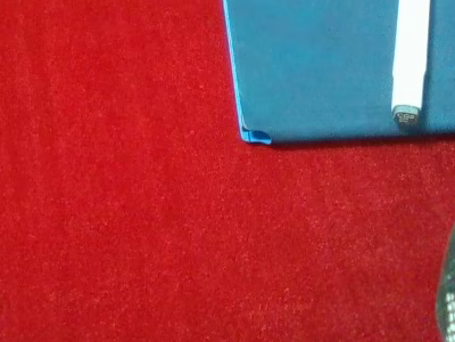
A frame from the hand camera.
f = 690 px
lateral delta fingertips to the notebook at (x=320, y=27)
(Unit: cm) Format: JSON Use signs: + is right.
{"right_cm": 10.8}
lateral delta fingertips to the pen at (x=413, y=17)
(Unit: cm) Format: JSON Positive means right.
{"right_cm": 15.9}
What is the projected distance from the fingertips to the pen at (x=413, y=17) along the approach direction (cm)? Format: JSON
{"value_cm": 28.5}
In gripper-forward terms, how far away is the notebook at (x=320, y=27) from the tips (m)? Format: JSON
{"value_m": 0.289}
